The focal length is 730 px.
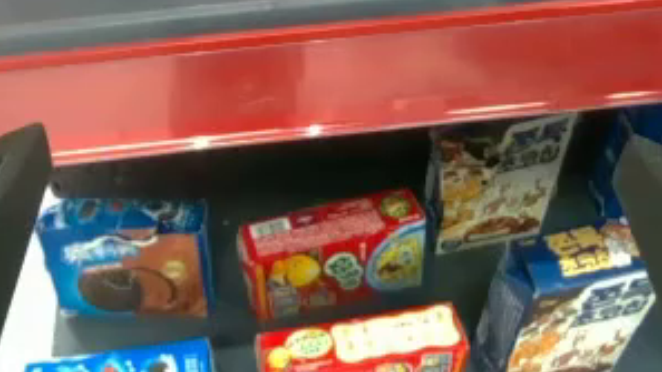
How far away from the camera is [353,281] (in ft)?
2.089

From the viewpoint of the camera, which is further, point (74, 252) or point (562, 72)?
point (74, 252)

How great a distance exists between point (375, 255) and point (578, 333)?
169 millimetres

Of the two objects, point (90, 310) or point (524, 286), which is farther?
point (90, 310)

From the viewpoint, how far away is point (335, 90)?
26.8cm

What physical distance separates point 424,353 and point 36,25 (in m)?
0.378

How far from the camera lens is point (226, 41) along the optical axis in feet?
0.836

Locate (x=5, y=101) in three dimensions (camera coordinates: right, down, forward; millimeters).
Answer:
(-116, -30, 252)

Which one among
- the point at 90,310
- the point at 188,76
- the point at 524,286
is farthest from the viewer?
the point at 90,310

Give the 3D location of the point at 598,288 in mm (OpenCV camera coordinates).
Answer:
(182, 70, 515)

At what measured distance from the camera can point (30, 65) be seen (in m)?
0.250

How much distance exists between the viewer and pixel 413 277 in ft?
2.160

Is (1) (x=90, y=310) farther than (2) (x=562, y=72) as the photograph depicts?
Yes

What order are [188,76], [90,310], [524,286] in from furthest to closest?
[90,310], [524,286], [188,76]

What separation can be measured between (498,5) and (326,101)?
2.79 inches

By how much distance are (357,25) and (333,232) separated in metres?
0.358

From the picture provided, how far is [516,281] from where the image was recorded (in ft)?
1.681

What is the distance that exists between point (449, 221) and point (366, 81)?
0.412 meters

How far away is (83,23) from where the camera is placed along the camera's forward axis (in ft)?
0.847

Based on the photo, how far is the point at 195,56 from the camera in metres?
0.254

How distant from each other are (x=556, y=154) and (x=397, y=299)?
186mm

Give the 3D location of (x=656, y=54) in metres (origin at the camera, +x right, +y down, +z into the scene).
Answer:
(0.120, -0.049, 0.281)

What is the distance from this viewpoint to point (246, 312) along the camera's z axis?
64.6 cm
